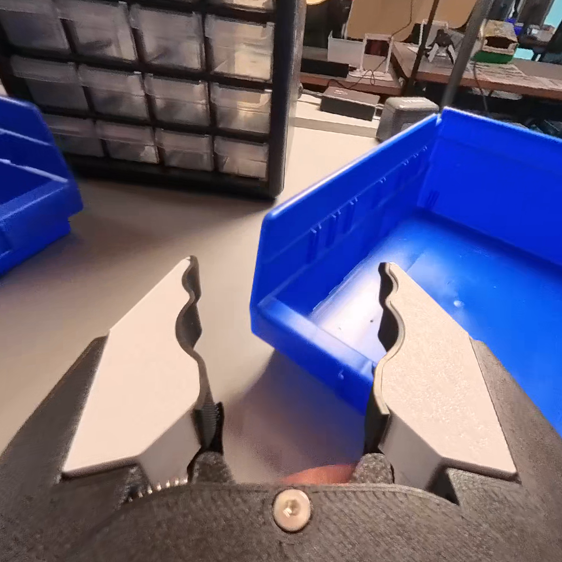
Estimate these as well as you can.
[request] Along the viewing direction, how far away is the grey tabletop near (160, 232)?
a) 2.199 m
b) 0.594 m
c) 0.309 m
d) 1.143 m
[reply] c
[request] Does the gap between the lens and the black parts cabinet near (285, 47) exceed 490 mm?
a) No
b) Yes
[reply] a
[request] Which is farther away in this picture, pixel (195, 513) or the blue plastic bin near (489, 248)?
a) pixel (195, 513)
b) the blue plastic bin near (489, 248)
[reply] b
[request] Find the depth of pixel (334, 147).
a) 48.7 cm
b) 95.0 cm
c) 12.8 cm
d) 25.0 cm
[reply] a
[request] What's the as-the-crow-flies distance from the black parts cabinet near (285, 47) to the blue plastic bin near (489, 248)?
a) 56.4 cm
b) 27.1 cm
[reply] b
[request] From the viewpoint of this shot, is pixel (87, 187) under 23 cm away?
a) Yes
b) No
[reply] b
